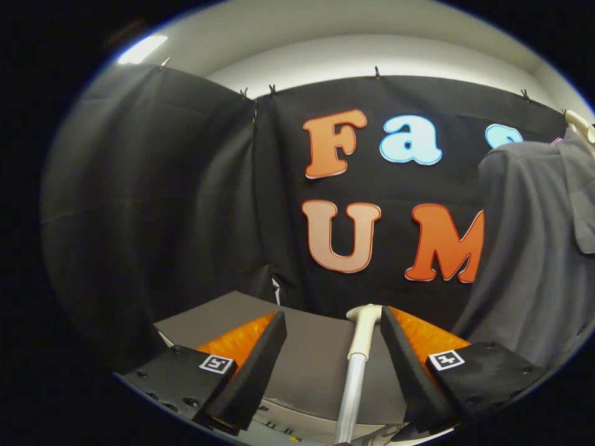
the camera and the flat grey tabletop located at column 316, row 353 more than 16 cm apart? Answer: yes
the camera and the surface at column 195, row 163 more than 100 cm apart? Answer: no
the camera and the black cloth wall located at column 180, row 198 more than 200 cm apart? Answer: no
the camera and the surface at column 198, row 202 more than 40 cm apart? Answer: yes
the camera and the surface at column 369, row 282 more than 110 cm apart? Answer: no
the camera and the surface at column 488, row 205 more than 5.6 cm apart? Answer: yes
